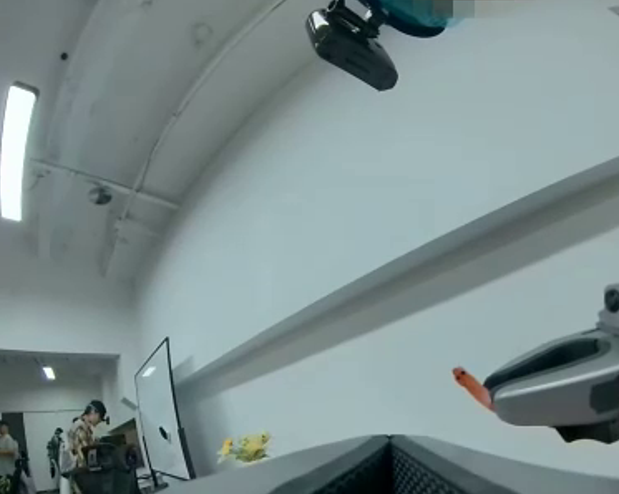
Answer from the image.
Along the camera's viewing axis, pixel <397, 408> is 74 centimetres out.
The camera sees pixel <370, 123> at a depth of 106 centimetres.
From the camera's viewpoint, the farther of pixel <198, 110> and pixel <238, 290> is pixel <198, 110>.
